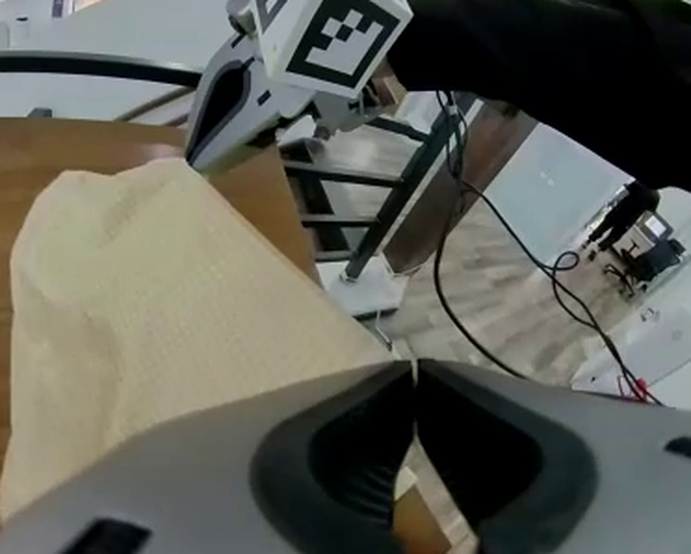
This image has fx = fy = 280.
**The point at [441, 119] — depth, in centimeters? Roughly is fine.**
66cm

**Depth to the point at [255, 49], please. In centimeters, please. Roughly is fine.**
15cm

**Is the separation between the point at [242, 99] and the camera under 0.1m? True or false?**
false

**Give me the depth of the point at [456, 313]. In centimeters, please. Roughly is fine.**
150cm

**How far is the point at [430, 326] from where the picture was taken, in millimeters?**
1383mm

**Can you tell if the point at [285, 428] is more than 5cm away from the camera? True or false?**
true

